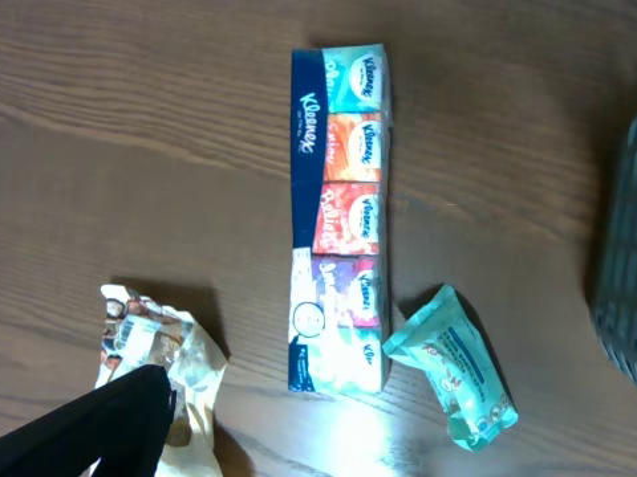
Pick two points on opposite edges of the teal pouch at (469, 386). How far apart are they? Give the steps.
Real size ≈ 12.1 cm
Edge pixels: (414, 315), (503, 429)
Size in the image = sqrt((503 - 414)^2 + (429 - 315)^2) = 145 px
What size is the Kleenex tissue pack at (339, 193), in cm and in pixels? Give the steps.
Real size ≈ 26.4 cm
Edge pixels: (337, 391), (341, 48)
Size in the image = sqrt((341 - 337)^2 + (391 - 48)^2) = 343 px
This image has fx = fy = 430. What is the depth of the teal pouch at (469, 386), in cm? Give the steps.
Distance = focal length * real size / size in the image = 430 * 12.1 / 145 = 35.9 cm
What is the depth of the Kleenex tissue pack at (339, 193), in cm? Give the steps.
Distance = focal length * real size / size in the image = 430 * 26.4 / 343 = 33.1 cm
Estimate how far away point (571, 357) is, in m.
0.37
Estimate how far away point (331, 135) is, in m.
0.33
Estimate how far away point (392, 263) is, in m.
0.38
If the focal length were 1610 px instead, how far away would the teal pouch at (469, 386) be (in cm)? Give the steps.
Distance = focal length * real size / size in the image = 1610 * 12.1 / 145 = 134.4 cm
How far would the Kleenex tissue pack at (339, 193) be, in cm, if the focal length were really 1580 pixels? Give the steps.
Distance = focal length * real size / size in the image = 1580 * 26.4 / 343 = 121.6 cm
